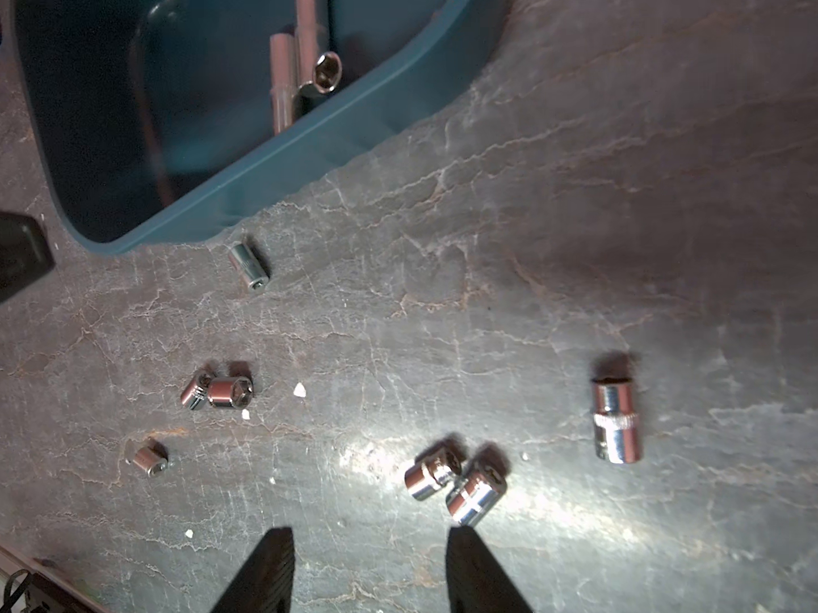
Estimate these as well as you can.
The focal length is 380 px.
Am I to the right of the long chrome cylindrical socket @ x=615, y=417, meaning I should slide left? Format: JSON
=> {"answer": false}
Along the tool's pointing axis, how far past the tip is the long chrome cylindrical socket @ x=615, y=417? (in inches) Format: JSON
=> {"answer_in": 2.2}
